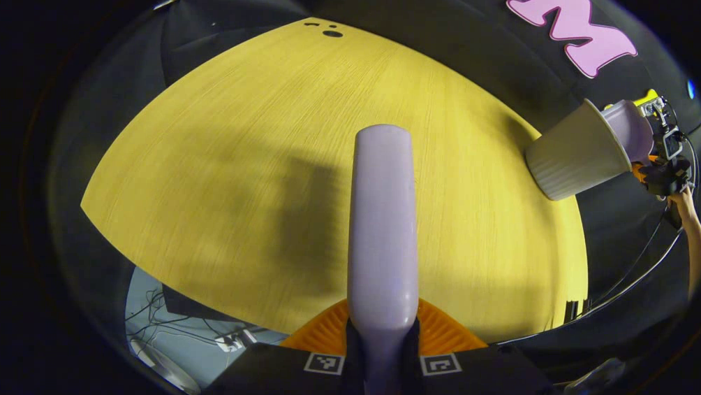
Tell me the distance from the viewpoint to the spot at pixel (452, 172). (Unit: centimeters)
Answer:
28.9 cm
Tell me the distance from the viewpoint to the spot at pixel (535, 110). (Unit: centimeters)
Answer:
45.8 cm
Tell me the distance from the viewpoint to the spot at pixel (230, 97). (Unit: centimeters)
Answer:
23.9 cm
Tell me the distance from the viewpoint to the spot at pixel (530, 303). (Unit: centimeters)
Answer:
22.8 cm
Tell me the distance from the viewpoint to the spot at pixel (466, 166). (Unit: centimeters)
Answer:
30.5 cm
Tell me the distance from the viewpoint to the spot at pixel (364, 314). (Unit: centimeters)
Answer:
9.3 cm
